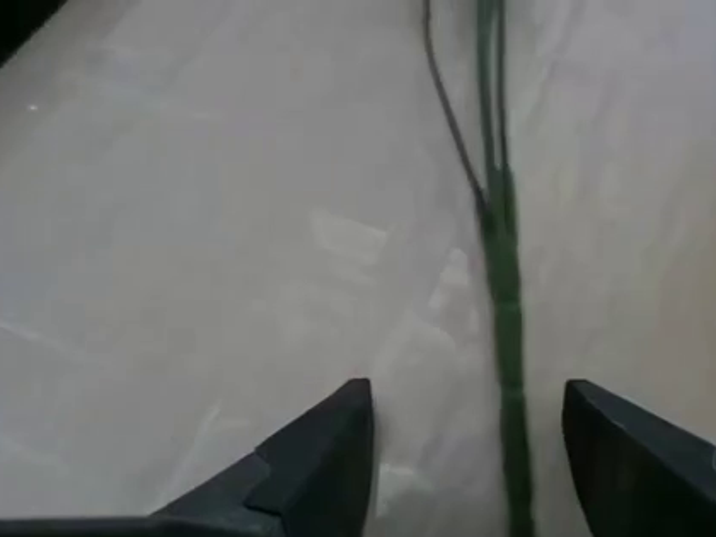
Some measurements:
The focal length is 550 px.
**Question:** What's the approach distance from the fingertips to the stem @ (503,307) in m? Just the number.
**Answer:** 0.020

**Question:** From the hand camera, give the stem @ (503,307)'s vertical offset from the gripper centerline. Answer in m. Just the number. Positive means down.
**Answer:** -0.014

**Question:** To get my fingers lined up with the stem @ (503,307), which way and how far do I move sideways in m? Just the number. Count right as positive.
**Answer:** 0.009

